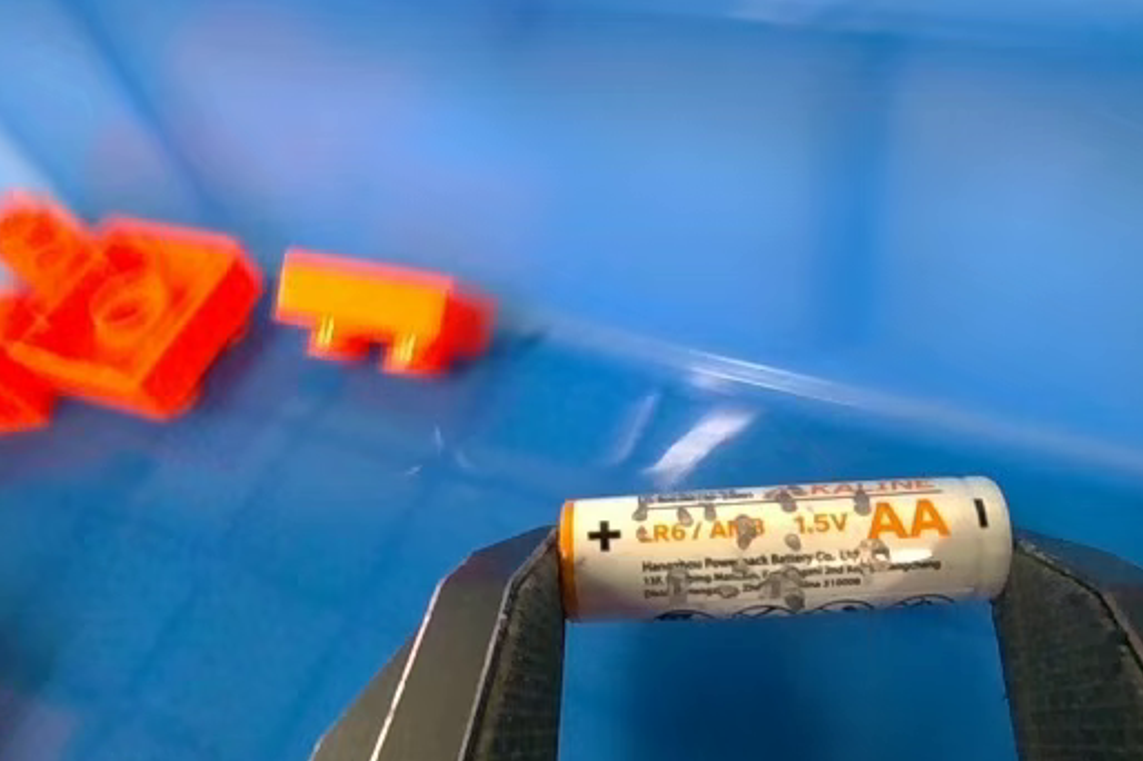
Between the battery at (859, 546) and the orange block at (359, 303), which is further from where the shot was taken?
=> The orange block is deeper.
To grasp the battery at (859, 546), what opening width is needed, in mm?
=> Close to 14 millimeters.
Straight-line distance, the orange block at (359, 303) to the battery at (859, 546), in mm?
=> My estimate is 104 millimeters.
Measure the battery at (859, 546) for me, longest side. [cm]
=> Probably 5 centimeters.
